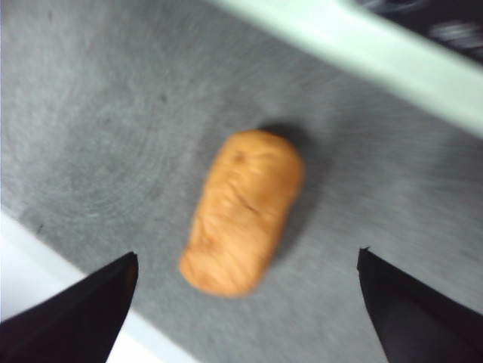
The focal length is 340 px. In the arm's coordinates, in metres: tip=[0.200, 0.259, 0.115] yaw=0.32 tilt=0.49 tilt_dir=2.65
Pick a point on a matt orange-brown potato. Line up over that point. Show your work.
Matt orange-brown potato: at (253, 178)
Where the gripper would land: (295, 228)
Gap right in the image: about -0.013 m
Gap up in the image: about 0.030 m
Image right, in the arm's axes = (cos(yaw), sin(yaw)) = (cos(0.32), sin(0.32)) = (0.949, 0.315)
Image up, in the arm's axes = (-sin(yaw), cos(yaw)) = (-0.315, 0.949)
Move = gap right * image right + gap up * image up = -0.013 * (0.949, 0.315) + 0.030 * (-0.315, 0.949) = (-0.022, 0.024) m
New position = tip + move = (0.200, 0.259) + (-0.022, 0.024) = (0.178, 0.283) m
Distance to move = sqrt((-0.022)^2 + 0.024^2) = 0.033 m
Lined up already (within 0.02 m)? 0.033 >= 0.02, so no
